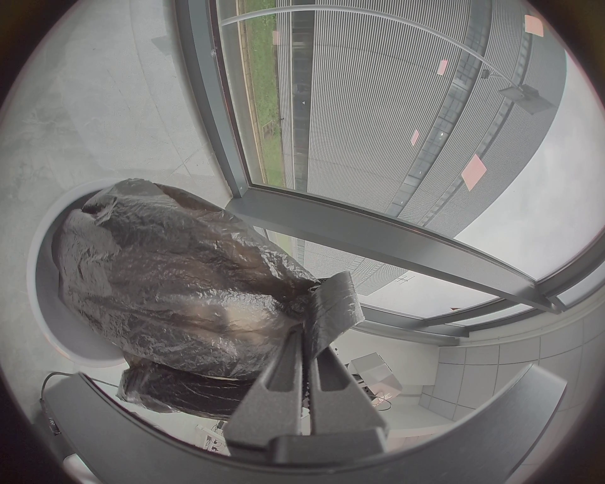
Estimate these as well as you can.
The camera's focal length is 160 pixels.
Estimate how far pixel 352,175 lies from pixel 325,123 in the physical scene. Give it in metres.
Estimated: 0.192 m.

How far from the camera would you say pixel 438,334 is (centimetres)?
Depth: 170.6 cm.

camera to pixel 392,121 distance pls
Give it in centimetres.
32.7 cm from the camera.

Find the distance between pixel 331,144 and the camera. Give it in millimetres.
Depth: 443 mm.

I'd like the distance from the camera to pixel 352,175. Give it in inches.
Depth: 20.3 in.

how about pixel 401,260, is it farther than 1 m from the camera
No

